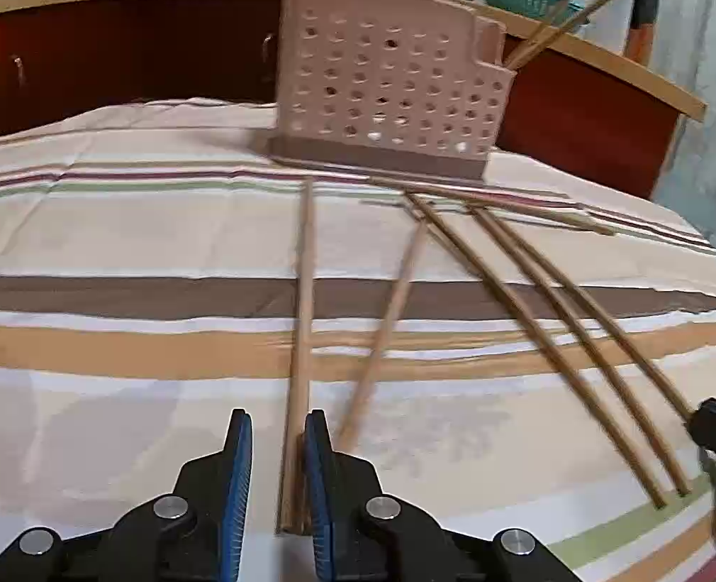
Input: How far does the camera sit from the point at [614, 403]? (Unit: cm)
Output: The depth is 18.1 centimetres.
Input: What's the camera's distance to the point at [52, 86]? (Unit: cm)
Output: Roughly 59.5 centimetres from the viewpoint.
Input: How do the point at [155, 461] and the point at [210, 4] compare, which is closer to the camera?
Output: Looks like the point at [155, 461].
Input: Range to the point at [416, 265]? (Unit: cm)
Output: Roughly 23.7 centimetres from the viewpoint.
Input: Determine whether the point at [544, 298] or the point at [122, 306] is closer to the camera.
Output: Pretty sure it's the point at [122, 306].
